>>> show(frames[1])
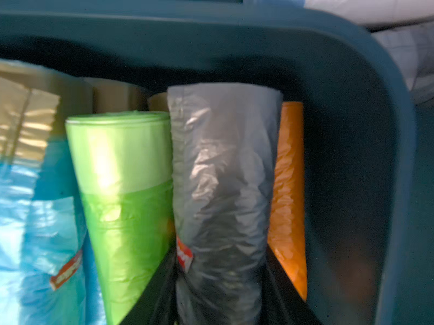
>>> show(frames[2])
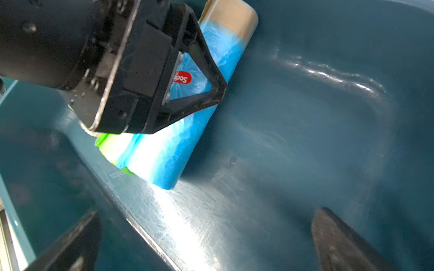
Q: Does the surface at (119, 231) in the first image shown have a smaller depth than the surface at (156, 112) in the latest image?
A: Yes
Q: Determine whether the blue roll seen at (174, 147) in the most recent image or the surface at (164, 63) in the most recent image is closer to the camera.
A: surface at (164, 63) in the most recent image
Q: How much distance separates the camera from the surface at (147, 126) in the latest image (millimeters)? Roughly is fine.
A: 99
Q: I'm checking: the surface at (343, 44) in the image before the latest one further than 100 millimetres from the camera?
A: No
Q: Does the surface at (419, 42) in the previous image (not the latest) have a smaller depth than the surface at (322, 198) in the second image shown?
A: Yes
